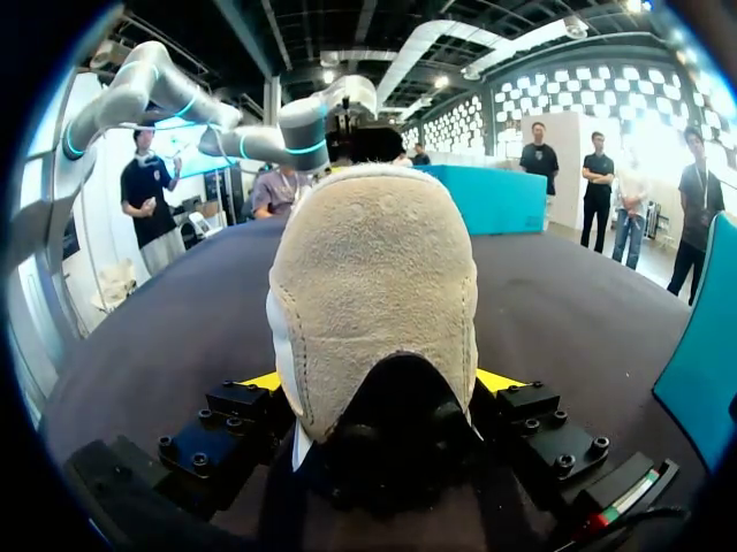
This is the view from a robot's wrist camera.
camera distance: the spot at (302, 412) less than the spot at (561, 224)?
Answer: Yes.
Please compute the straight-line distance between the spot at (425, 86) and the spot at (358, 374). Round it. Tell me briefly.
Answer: Somewhere around 753cm.
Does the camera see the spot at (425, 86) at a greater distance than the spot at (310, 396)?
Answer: Yes.
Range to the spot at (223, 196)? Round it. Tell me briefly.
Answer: Maybe 370cm.
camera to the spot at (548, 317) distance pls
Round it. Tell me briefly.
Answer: About 19cm.
